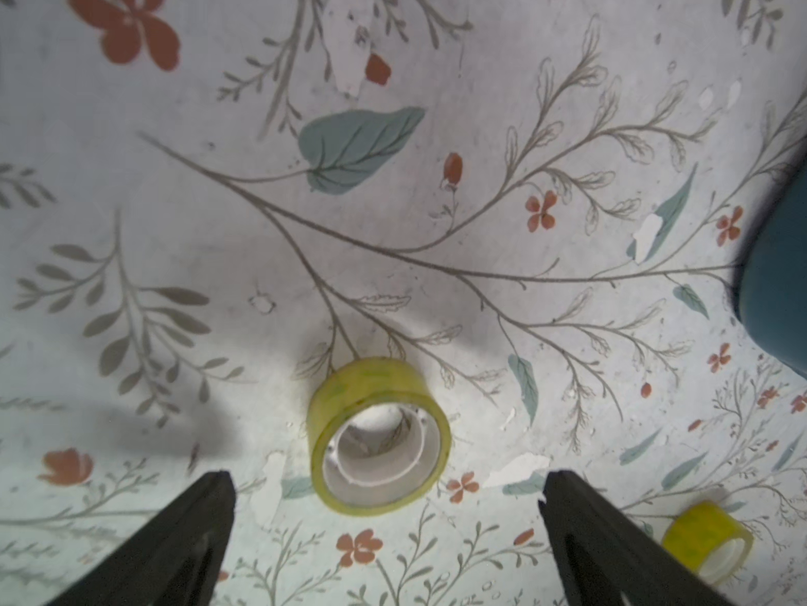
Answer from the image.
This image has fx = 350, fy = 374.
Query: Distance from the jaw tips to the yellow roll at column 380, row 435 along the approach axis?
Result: To be level with the yellow roll at column 380, row 435, the gripper must still advance 0.9 inches.
